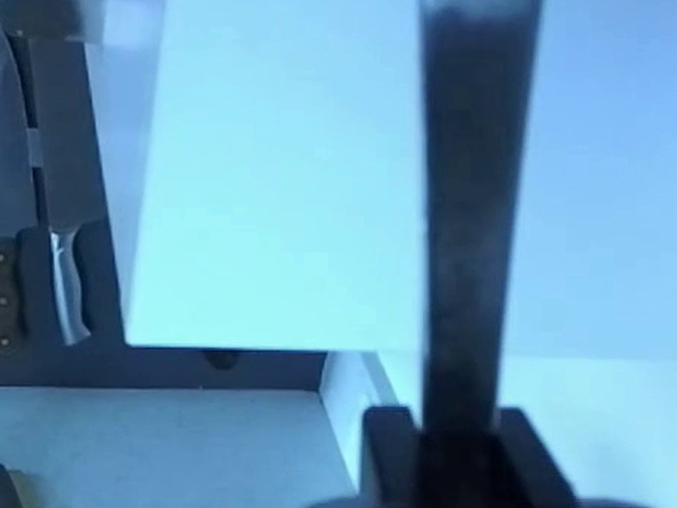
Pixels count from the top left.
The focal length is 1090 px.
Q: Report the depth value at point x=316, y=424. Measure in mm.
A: 1086 mm.
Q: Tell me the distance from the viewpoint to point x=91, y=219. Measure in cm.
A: 96.2 cm or so.
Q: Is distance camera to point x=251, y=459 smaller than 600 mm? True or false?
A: False
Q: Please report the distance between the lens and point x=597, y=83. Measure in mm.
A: 275 mm.
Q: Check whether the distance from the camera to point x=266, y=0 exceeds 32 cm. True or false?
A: False
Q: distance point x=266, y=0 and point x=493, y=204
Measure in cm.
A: Around 12.3 cm.
